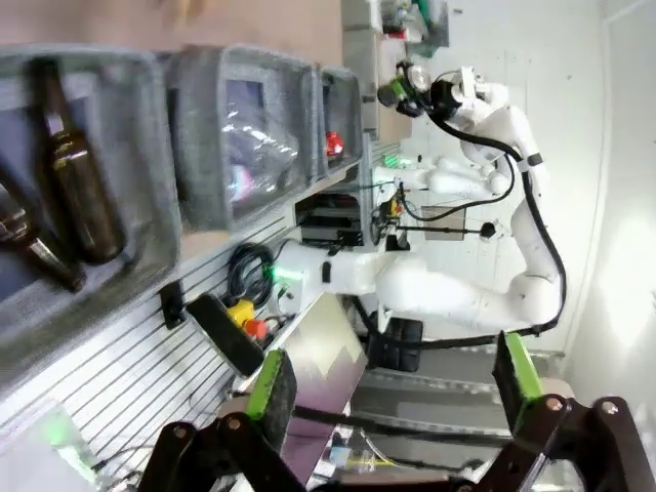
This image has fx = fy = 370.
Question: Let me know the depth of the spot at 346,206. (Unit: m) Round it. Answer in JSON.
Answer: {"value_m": 2.28}

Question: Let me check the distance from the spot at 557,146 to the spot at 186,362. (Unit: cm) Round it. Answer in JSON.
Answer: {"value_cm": 326}

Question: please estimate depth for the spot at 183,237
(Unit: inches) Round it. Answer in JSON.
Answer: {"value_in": 18}

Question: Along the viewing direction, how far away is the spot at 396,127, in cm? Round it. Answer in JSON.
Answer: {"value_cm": 218}

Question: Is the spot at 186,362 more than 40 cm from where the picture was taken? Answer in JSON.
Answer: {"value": true}

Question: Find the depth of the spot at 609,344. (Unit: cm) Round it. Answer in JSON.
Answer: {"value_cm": 240}

